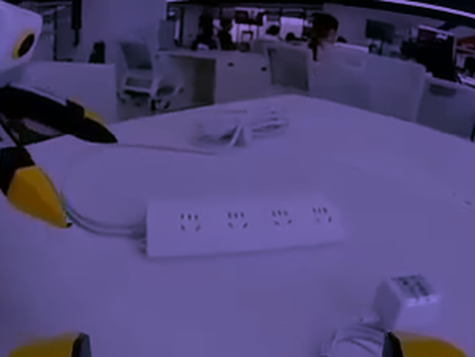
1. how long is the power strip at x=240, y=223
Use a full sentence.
At full length, the power strip at x=240, y=223 measures close to 198 mm.
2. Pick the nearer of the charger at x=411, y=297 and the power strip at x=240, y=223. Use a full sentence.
In the comparison between the charger at x=411, y=297 and the power strip at x=240, y=223, the closer to the camera is the charger.
